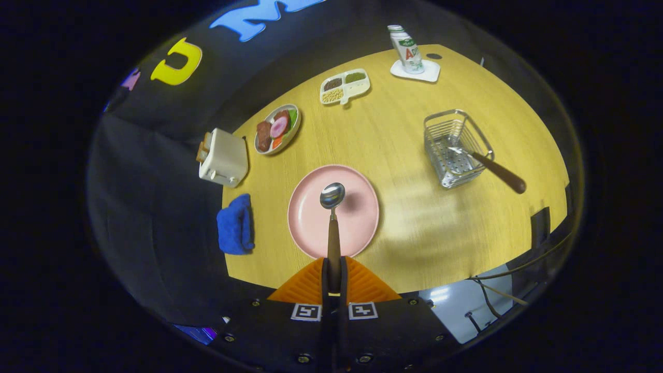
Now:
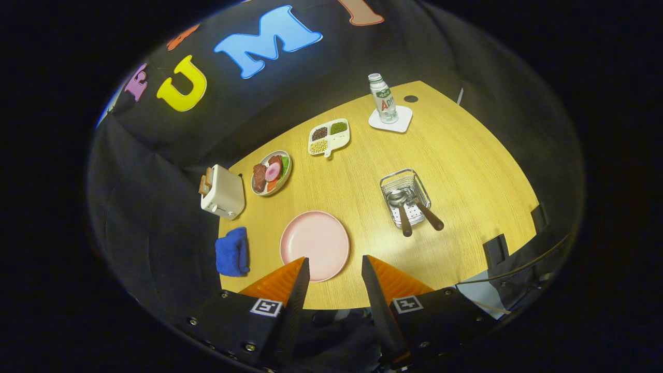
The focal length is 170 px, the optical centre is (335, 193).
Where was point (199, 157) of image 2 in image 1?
[198, 126]
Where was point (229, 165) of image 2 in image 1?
[232, 130]
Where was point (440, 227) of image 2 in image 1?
[523, 179]
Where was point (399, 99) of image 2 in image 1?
[422, 54]
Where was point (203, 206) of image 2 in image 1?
[201, 174]
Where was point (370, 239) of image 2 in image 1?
[404, 201]
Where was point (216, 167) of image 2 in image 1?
[215, 130]
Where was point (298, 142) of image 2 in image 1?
[308, 94]
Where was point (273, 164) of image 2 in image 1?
[279, 119]
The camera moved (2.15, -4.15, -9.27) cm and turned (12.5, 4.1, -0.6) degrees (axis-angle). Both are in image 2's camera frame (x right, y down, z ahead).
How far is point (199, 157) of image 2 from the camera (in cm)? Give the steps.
Same point in image 1: (198, 126)
Lens distortion: too large to triangulate
Estimated depth: about 78.0 cm
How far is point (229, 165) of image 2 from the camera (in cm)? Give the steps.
Same point in image 1: (232, 130)
Lens distortion: too large to triangulate
Estimated depth: about 91.4 cm
